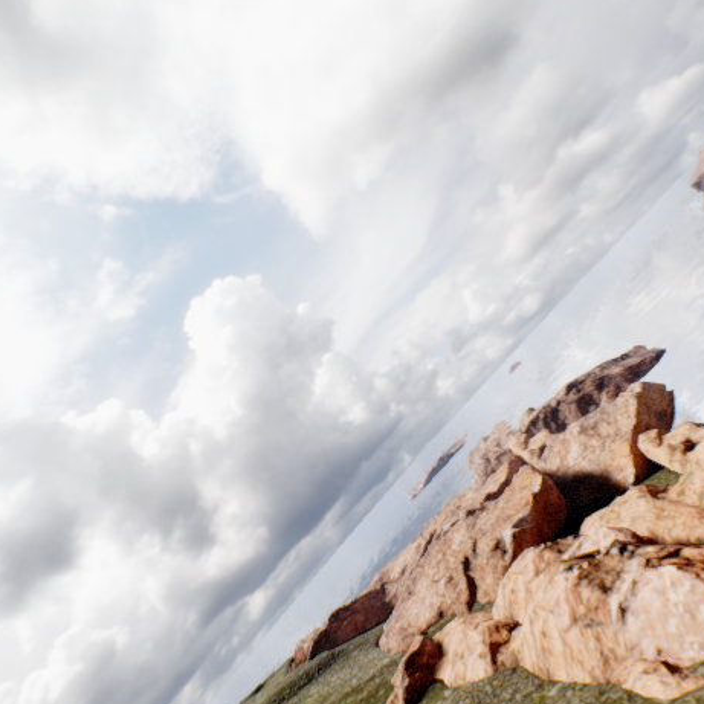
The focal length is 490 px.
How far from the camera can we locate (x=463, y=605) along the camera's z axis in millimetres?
68518

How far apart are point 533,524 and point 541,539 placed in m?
3.43

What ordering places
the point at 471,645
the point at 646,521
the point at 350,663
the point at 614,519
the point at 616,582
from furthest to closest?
the point at 350,663 > the point at 614,519 > the point at 646,521 > the point at 471,645 > the point at 616,582

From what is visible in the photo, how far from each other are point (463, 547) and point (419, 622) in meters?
13.7

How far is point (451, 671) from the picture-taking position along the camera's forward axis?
49.7 metres

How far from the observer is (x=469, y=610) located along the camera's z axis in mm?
67124

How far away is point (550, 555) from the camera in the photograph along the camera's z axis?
169ft

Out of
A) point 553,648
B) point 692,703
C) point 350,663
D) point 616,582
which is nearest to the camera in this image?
point 692,703

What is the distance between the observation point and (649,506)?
181 ft

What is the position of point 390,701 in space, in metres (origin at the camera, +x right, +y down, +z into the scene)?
(3.69, 36.77, 50.97)

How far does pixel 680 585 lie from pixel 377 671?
157 ft

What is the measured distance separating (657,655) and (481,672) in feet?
62.8

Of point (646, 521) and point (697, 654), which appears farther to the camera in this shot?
point (646, 521)

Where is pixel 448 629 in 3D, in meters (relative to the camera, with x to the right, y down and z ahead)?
(11.48, 34.56, 61.01)

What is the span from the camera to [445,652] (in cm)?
5751

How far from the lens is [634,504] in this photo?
5749 cm

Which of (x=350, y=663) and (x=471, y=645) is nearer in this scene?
(x=471, y=645)

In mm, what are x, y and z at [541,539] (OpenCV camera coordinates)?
(27030, 27681, 73515)

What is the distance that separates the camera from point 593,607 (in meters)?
35.1

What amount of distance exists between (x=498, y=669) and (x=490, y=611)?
48.3 ft

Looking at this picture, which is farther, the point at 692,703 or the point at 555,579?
the point at 555,579

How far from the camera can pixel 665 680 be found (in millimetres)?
28657

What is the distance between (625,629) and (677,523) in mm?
20568
